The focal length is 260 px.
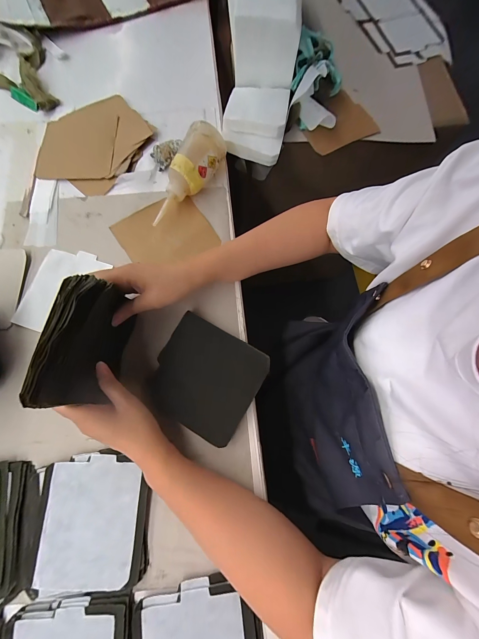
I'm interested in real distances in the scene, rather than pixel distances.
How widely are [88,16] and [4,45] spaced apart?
17.5 cm

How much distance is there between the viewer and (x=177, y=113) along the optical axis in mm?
477

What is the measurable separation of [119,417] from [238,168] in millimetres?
526

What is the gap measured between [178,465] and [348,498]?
0.189m

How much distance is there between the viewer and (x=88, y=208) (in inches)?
16.76

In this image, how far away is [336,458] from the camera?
0.991ft

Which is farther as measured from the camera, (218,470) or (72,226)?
(72,226)

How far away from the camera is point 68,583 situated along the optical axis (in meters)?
0.292

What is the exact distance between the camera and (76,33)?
529 mm

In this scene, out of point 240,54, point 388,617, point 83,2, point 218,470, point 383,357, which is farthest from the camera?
point 83,2

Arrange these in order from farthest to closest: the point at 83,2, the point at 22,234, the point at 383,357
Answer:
the point at 83,2, the point at 22,234, the point at 383,357

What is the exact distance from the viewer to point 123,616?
282 mm

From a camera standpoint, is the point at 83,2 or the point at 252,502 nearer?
the point at 252,502

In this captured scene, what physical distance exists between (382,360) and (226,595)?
1.015 ft

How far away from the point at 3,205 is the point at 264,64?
552 millimetres

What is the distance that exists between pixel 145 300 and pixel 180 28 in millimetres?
592

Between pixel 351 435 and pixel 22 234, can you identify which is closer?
pixel 351 435

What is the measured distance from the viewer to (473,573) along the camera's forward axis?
0.527 ft

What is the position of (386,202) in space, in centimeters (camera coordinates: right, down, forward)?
(17.0, -13.5, 29.9)

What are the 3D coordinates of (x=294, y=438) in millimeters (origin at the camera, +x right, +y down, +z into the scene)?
(94, 205, 446)

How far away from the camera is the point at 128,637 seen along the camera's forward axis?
27.8 cm

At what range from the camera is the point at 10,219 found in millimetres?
417

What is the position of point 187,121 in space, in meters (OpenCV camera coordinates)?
(-0.096, -0.366, 0.479)
